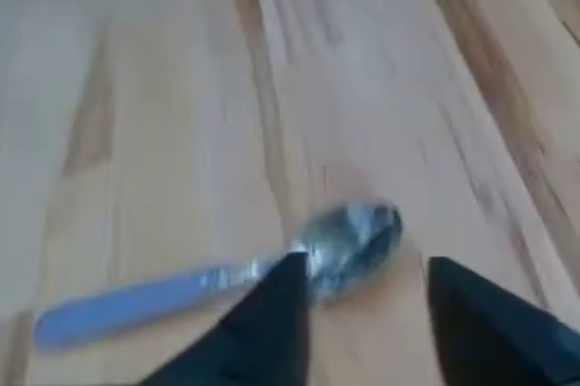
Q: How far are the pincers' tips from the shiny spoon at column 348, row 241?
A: Approx. 8.3 centimetres
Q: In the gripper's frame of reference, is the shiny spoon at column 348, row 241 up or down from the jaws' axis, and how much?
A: 3.1 centimetres down
